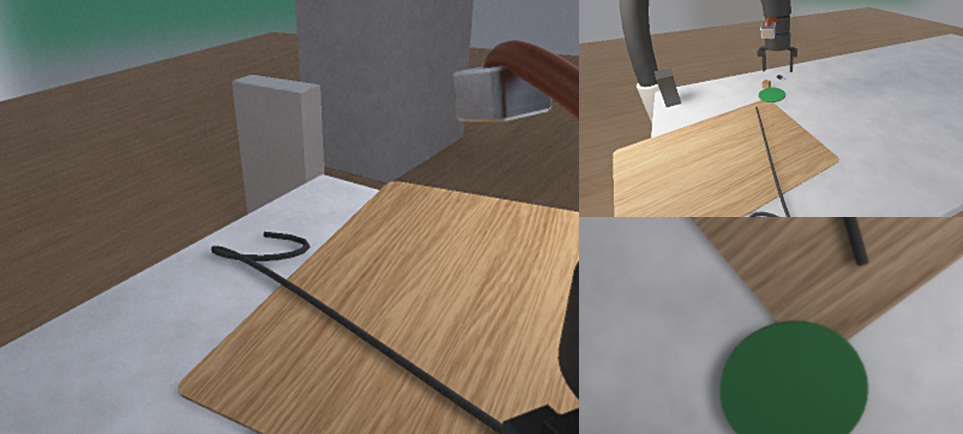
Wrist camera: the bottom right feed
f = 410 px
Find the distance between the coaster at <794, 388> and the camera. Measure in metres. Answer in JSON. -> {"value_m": 0.251}
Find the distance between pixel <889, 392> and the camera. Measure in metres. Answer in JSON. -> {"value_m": 0.260}
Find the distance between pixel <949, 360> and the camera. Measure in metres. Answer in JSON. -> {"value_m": 0.252}
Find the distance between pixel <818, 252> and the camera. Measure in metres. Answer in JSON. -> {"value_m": 0.227}
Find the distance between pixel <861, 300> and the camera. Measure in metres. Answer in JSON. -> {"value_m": 0.236}
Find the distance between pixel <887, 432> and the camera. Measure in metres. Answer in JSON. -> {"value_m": 0.269}
